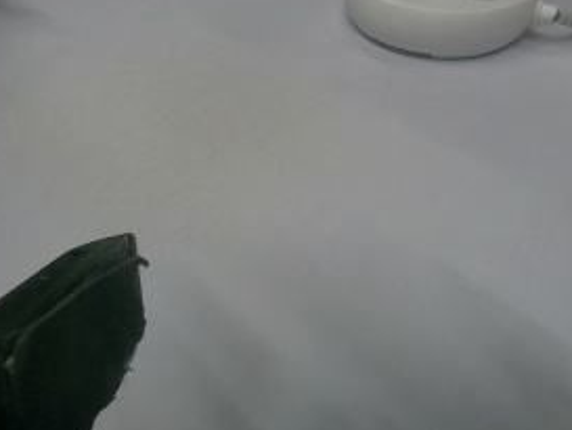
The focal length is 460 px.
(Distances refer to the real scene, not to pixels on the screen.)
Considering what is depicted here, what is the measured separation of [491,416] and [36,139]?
23.4 cm

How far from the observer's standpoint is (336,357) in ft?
0.49

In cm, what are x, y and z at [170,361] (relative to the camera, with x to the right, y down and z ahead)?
(-3.8, 4.9, 15.2)

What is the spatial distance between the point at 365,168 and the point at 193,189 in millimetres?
77

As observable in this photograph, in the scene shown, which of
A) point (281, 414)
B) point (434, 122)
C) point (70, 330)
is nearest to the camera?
point (70, 330)

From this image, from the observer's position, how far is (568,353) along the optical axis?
0.14 metres

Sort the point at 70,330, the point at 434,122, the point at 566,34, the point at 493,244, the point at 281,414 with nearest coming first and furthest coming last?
the point at 70,330, the point at 281,414, the point at 493,244, the point at 434,122, the point at 566,34

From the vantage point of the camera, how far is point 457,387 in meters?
0.14

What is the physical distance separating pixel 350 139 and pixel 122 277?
16.0 cm

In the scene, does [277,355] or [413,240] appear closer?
[277,355]

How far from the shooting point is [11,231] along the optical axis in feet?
0.64

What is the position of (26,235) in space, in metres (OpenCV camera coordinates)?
(-0.106, 0.009, 0.193)

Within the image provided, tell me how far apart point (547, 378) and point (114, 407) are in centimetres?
13.7

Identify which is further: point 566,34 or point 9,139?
point 566,34

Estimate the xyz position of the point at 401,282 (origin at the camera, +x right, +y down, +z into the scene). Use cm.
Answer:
(4.3, 2.5, 16.6)

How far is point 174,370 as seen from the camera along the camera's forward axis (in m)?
0.15

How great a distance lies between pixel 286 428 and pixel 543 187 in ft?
0.48

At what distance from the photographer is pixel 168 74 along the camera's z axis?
267mm

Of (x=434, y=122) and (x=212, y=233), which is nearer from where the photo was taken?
(x=212, y=233)

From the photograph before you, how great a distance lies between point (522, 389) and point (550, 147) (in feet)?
0.40

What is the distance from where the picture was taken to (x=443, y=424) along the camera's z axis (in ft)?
0.43

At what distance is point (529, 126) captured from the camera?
0.22 metres

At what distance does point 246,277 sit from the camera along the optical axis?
17.2 cm
